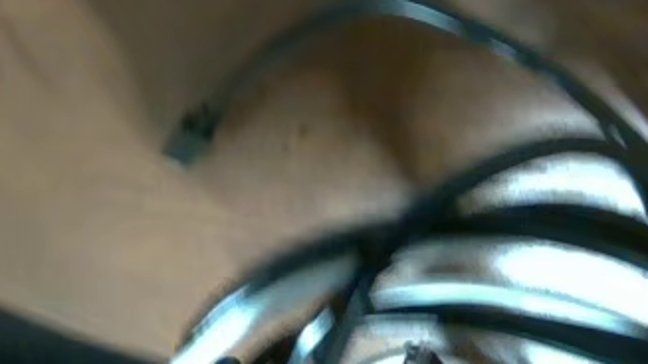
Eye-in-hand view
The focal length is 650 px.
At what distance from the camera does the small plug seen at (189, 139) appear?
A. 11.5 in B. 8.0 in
B
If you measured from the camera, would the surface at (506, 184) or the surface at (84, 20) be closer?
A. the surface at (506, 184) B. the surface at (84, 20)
A
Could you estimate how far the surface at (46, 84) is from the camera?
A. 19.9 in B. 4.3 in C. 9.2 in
C
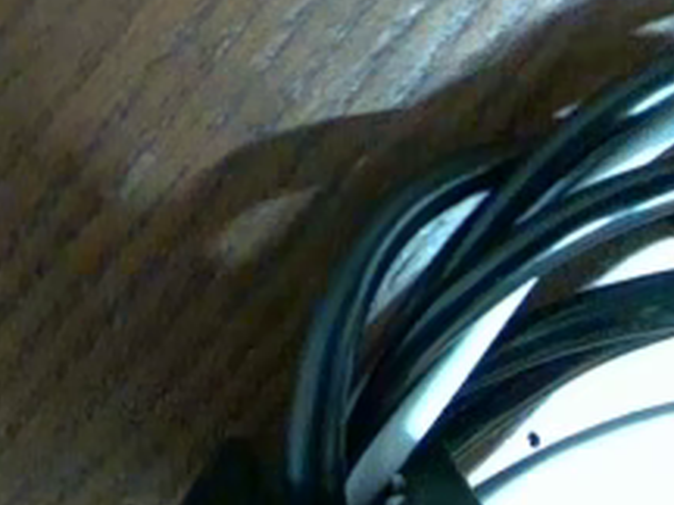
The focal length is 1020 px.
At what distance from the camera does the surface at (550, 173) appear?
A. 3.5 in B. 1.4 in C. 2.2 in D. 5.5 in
A
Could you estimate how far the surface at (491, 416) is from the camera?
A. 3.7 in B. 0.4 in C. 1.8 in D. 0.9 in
A
